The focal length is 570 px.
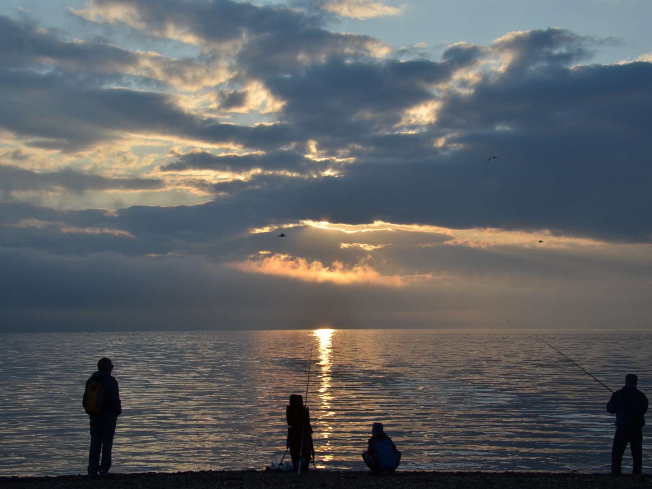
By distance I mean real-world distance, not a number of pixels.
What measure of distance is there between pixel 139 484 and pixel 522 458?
9978 millimetres

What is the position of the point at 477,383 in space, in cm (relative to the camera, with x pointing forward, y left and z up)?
(3439, -908, -836)

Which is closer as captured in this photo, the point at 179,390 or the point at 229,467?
the point at 229,467

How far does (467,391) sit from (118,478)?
22754mm

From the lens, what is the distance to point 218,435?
720 inches

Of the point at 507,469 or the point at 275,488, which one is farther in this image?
the point at 507,469

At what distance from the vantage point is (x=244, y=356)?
70002 millimetres

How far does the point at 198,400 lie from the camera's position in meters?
26.8

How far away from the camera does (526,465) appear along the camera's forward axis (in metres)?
14.4

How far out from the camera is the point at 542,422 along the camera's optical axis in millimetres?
20714

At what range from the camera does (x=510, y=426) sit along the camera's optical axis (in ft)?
65.8

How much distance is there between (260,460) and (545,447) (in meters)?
8.17

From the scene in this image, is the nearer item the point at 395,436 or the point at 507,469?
the point at 507,469

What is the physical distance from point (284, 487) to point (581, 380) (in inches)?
1240

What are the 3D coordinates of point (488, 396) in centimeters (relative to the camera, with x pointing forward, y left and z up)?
(2823, -798, -748)

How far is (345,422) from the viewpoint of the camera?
20.4m

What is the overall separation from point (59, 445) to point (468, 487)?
1266 centimetres

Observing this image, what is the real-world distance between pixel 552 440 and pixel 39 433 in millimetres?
16361

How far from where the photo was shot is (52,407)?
81.5 ft

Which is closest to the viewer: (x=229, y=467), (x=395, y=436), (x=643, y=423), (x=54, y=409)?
(x=643, y=423)

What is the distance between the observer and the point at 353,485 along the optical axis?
33.0 feet

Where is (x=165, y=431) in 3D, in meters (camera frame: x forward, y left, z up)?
(18.81, 5.27, -6.16)

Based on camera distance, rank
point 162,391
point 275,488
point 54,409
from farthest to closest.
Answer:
point 162,391
point 54,409
point 275,488
